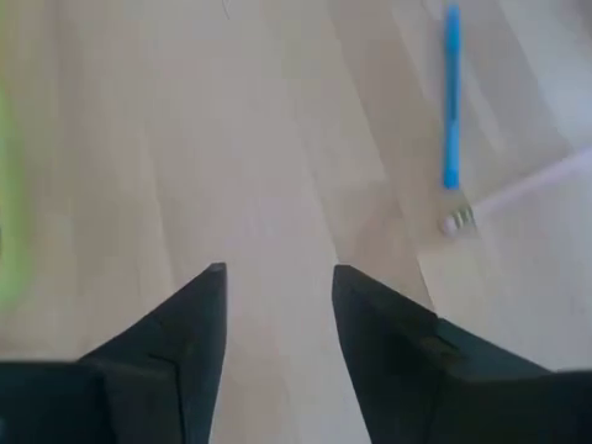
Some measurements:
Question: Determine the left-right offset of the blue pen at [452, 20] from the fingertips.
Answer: Right: 0.153 metres

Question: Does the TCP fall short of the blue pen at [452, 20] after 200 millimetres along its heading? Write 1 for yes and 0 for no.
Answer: 1

